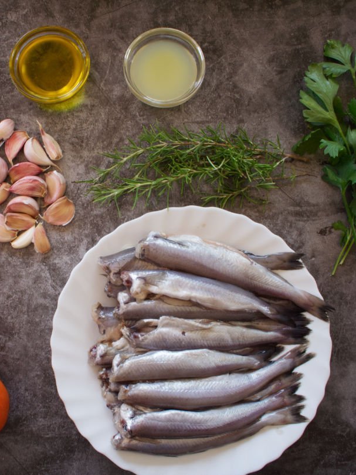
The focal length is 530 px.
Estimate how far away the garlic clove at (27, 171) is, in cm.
52.0
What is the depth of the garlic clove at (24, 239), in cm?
51.4
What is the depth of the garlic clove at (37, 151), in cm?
51.8
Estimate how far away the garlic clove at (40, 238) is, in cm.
51.3
